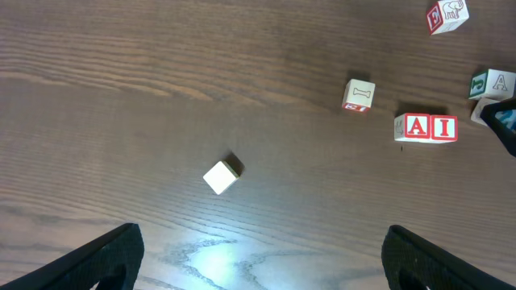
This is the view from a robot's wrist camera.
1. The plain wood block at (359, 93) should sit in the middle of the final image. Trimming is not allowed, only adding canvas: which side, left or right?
Right
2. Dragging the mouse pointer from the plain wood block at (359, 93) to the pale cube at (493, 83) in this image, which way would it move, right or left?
Right
